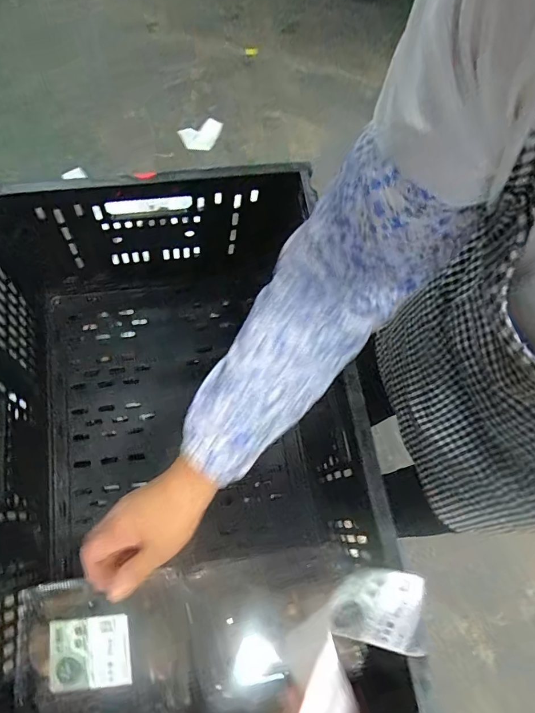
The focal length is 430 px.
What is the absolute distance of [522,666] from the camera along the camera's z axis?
1143mm

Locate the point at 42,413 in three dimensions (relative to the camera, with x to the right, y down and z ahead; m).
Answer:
(-0.342, 0.086, 0.610)

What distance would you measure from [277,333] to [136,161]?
1408mm

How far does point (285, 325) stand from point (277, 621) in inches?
12.11

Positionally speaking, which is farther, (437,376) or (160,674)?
(437,376)

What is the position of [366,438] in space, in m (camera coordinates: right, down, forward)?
(0.093, 0.082, 0.439)

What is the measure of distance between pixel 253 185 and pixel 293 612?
0.50 metres

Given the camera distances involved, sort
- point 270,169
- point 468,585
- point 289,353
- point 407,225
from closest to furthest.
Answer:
1. point 407,225
2. point 289,353
3. point 270,169
4. point 468,585

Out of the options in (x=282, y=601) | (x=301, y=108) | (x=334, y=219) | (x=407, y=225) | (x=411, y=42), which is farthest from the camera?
(x=301, y=108)

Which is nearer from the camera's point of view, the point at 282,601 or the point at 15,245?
the point at 282,601

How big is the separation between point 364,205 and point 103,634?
1.440ft

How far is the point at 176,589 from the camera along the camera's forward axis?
0.43 m

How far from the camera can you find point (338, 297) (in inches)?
14.13

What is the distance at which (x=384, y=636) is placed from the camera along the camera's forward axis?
1.114 ft

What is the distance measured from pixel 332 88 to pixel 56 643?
5.830 ft

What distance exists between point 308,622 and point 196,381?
1.174ft

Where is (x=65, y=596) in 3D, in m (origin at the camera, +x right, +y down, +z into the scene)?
(-0.213, 0.253, 0.415)

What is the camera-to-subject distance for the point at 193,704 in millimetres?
387

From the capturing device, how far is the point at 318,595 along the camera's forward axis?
0.45 m

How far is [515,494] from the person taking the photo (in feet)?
1.88

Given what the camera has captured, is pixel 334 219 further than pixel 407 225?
Yes

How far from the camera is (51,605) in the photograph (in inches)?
16.02

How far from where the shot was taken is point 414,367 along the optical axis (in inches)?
25.84
